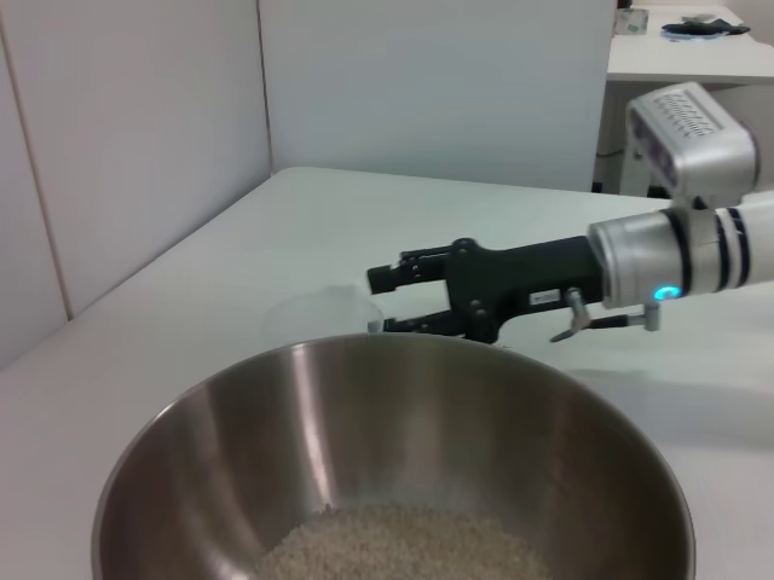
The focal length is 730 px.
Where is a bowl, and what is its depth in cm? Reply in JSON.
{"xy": [345, 422], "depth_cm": 39.0}
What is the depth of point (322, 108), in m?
0.863
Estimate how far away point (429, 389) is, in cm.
39.0
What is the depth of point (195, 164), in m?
0.724
